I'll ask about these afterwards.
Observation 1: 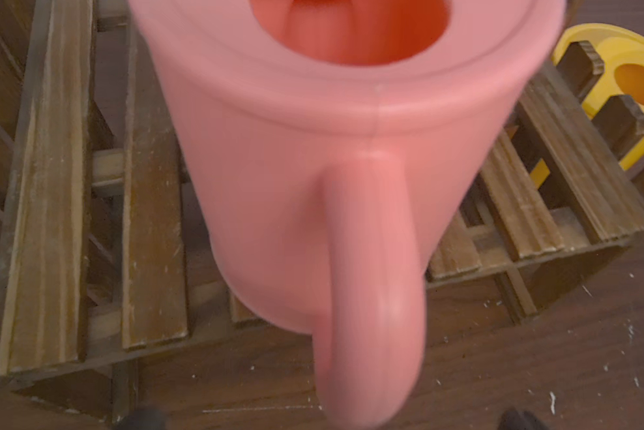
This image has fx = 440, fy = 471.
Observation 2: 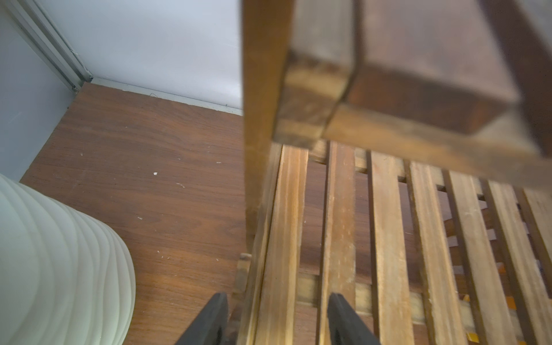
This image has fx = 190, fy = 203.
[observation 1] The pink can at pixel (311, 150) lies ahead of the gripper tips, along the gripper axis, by 8 millimeters.
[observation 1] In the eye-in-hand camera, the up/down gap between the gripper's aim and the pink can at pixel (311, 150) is 55 millimeters up.
